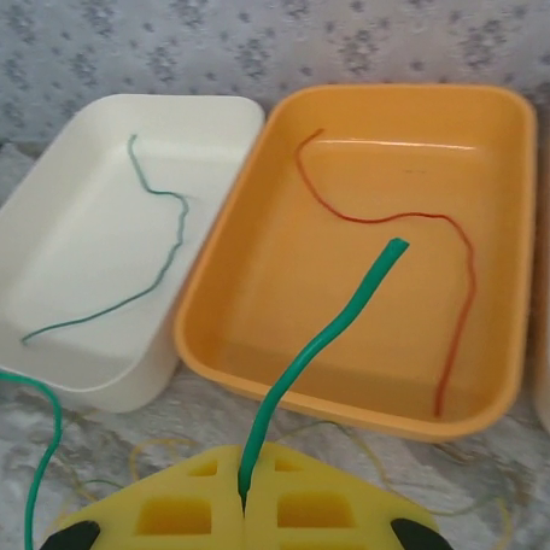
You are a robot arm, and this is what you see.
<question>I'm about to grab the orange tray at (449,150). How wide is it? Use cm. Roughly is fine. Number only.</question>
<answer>25</answer>
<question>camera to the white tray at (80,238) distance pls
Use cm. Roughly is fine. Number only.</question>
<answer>57</answer>
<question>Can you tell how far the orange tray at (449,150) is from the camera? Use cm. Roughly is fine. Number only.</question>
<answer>49</answer>
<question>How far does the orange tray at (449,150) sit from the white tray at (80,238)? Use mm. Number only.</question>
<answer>428</answer>
